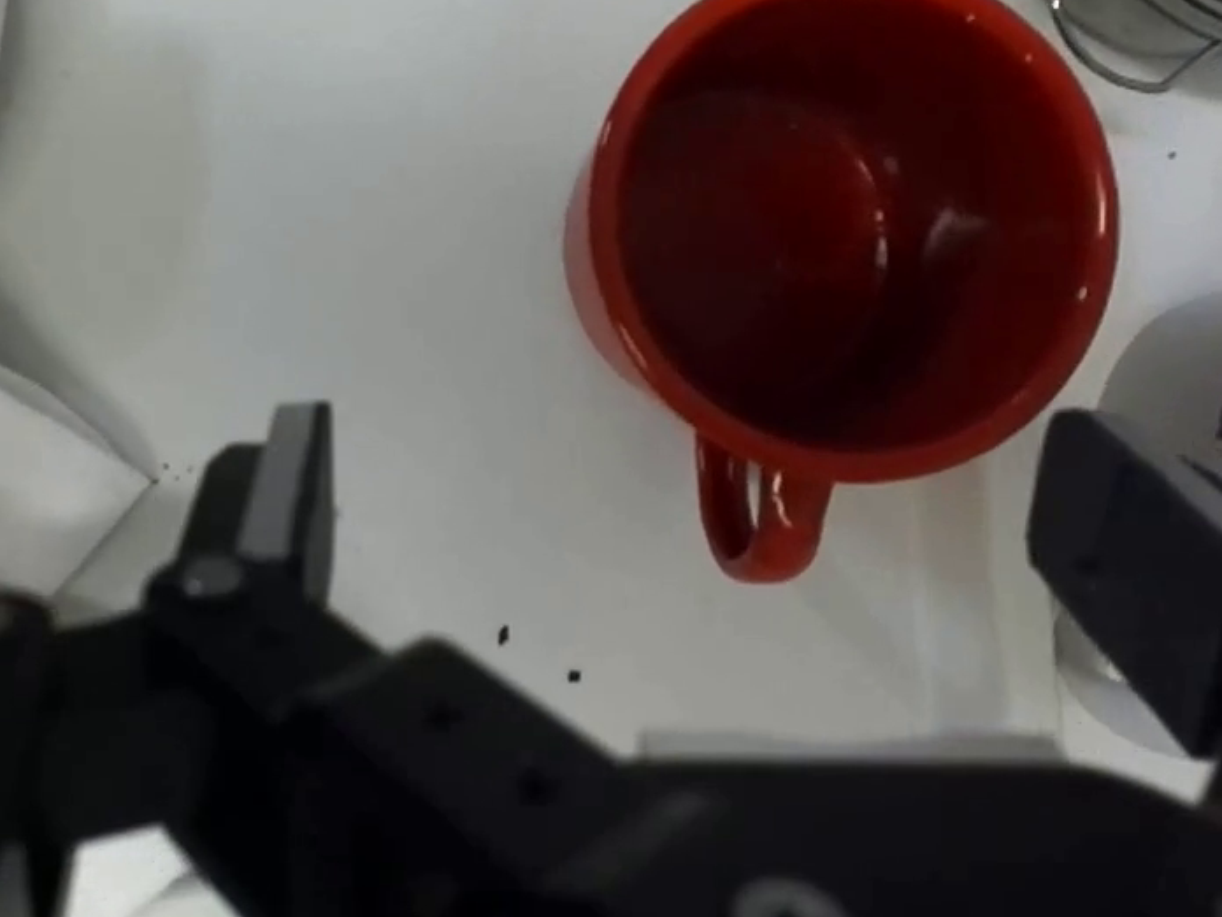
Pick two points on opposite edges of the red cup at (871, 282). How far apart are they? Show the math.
Physical size ≈ 9.0 cm
Edge pixels: (693, 6), (981, 453)
Size in the image = √((981 − 693)² + (453 − 6)²) = 532 px
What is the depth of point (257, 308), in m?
0.300
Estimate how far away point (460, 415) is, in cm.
29.8
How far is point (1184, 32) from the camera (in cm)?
28.7
